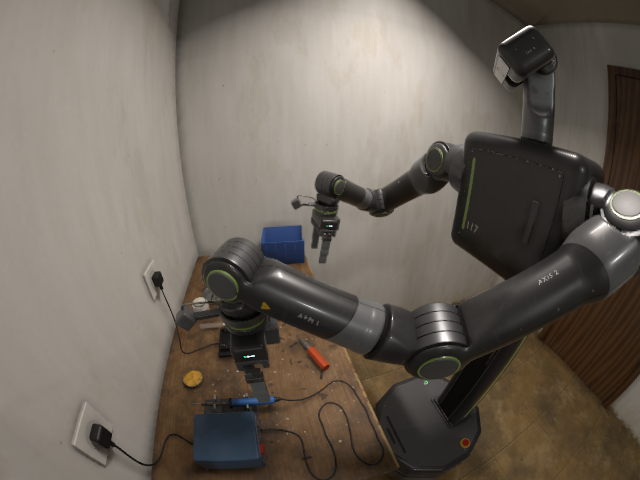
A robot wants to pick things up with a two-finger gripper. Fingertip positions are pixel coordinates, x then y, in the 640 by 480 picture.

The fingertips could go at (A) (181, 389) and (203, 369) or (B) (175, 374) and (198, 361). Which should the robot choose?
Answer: A

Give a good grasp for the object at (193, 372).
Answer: [[181, 385], [205, 371]]

